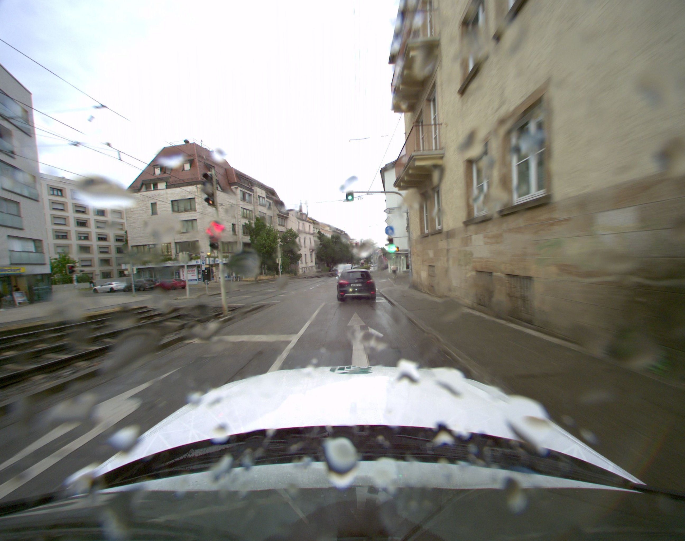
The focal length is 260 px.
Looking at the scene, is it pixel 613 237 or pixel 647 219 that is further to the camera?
pixel 613 237

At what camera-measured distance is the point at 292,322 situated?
7.43 meters

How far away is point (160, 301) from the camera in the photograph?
1734cm

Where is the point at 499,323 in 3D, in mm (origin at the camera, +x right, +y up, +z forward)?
(3300, -1167, 5578)

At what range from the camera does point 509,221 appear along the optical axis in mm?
5560

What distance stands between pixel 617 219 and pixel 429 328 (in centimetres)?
349

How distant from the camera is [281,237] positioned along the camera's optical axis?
56.8 meters

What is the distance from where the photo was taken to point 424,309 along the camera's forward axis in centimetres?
789

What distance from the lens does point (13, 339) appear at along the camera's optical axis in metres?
7.76

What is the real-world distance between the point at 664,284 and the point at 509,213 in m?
3.00

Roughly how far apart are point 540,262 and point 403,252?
88.7 ft

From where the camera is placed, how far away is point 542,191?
180 inches

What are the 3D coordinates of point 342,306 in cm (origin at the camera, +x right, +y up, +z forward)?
(-18, -150, 1031)

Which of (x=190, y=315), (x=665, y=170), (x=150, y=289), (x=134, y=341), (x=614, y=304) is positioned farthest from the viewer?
(x=150, y=289)

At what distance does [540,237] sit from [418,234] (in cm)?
861

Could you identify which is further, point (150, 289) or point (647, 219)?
point (150, 289)

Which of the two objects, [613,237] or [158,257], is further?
[158,257]

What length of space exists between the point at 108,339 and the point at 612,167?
11487 mm

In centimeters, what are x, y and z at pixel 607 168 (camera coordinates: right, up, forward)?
(348, 133, 342)

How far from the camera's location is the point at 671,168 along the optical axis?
2.73 meters

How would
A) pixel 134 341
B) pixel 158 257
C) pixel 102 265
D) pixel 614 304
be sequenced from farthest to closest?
1. pixel 102 265
2. pixel 158 257
3. pixel 134 341
4. pixel 614 304

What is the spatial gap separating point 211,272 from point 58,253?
108 ft

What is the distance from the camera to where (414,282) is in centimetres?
1459
